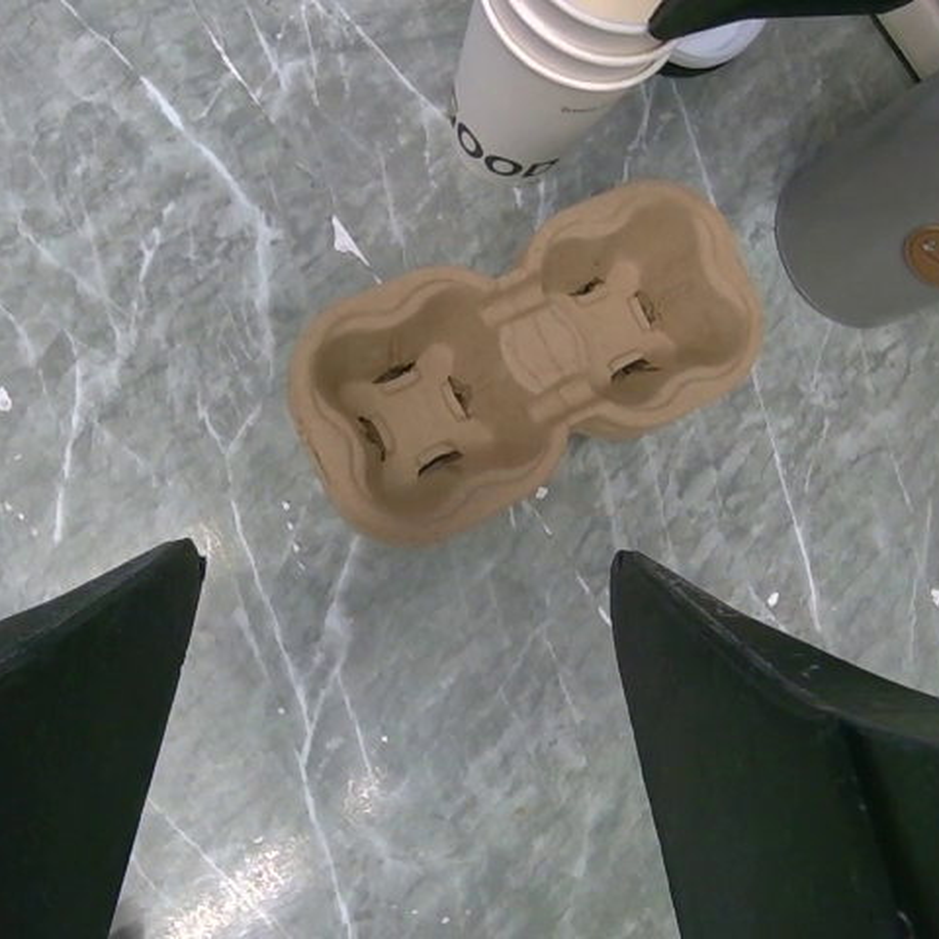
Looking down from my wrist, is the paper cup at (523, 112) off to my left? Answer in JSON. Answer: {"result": false}
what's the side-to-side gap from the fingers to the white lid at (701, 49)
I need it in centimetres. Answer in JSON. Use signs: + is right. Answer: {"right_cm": 14.9}
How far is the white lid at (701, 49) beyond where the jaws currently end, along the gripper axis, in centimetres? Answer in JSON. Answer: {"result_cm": 36.6}
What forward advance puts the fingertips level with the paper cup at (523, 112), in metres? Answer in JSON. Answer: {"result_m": 0.253}
